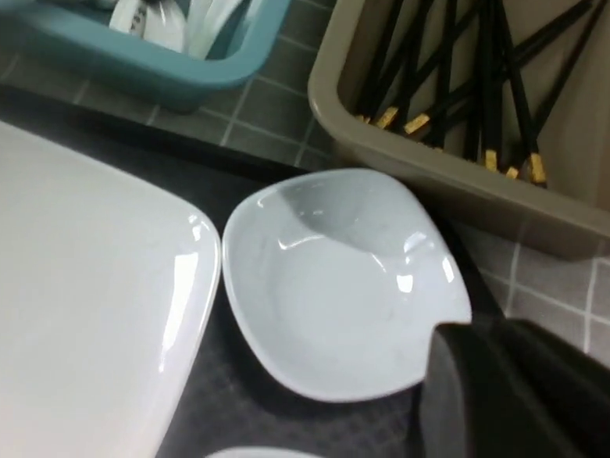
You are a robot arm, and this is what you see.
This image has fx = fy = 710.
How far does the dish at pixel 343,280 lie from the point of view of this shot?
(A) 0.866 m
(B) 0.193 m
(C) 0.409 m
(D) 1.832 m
C

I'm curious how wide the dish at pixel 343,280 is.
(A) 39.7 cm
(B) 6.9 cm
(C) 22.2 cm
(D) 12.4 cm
D

